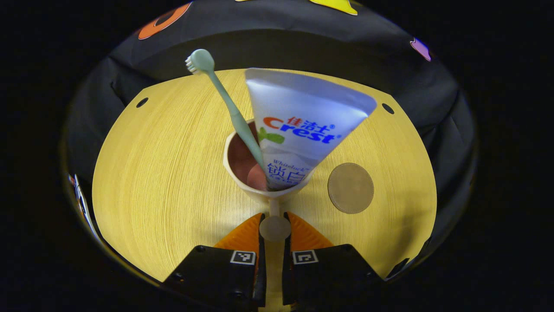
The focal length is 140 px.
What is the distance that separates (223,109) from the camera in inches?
11.67

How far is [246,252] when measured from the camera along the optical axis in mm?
64

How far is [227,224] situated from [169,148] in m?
0.221

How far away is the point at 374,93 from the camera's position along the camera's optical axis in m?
0.341

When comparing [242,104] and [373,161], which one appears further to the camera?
[242,104]

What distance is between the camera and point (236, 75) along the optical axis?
318 mm

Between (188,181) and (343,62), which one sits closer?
(188,181)

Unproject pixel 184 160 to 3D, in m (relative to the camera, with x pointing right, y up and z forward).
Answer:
(-0.184, -0.006, 0.230)

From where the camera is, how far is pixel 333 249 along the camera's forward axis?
2.46 inches

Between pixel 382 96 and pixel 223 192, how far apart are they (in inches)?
23.24

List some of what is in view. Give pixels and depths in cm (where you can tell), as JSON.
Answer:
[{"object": "coaster", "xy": [350, 188], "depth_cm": 22.8}, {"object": "cup", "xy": [242, 182]}, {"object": "toothpaste", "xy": [303, 125]}, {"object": "toothbrush", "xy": [241, 125]}, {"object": "desktop", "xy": [164, 173], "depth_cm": 21.2}]

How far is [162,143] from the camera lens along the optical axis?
241 millimetres

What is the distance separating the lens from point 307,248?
73mm

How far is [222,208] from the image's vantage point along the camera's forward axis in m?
0.199

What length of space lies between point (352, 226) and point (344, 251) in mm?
184

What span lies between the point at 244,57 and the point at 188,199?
0.388 meters

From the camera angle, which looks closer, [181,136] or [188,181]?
[188,181]

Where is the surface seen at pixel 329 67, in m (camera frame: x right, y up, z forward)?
(0.147, 0.284, 0.282)
